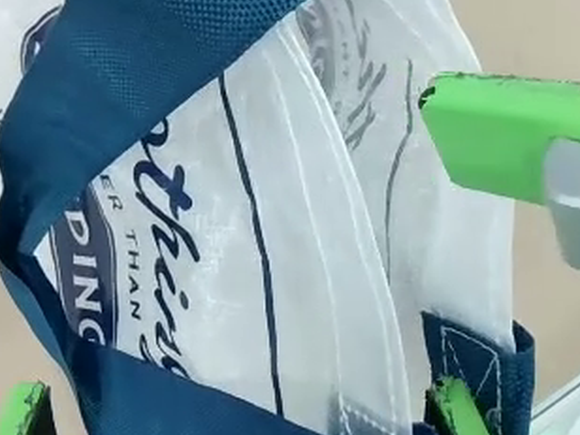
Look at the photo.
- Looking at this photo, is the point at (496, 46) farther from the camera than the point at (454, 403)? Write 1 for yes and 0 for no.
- 1
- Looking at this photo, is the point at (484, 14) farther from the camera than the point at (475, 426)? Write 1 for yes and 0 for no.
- 1
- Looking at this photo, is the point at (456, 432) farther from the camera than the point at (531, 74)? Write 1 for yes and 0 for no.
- 0
